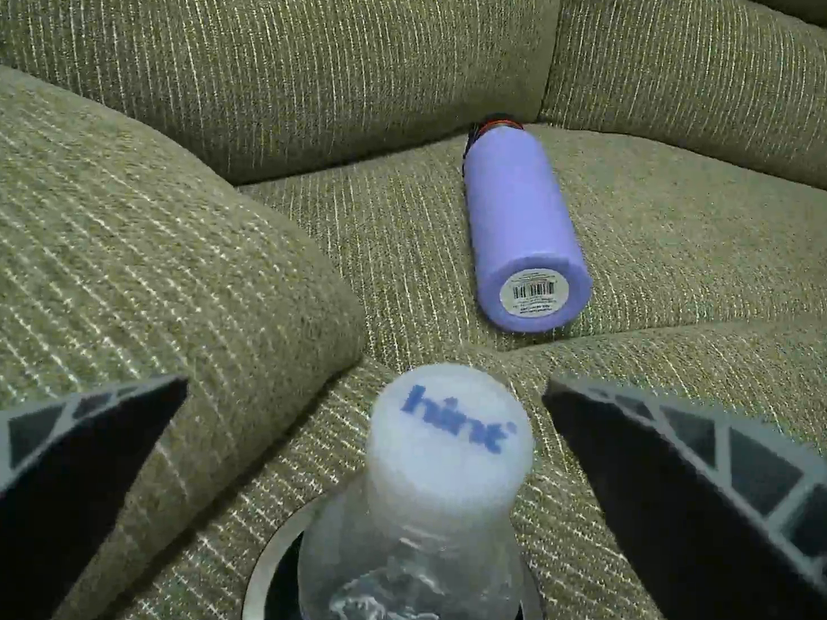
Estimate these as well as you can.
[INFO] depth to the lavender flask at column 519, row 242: 35.0 cm
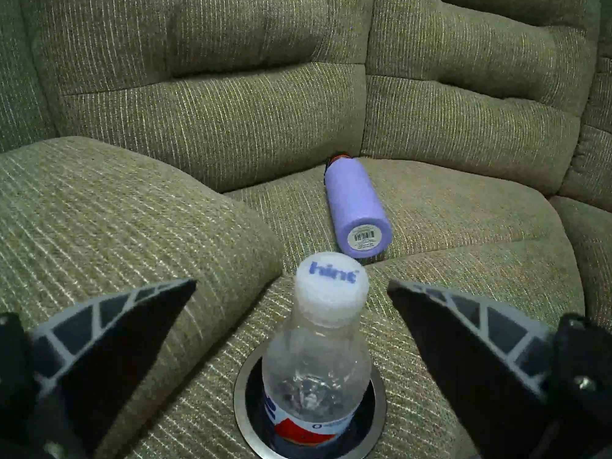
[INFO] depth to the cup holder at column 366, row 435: 17.9 cm
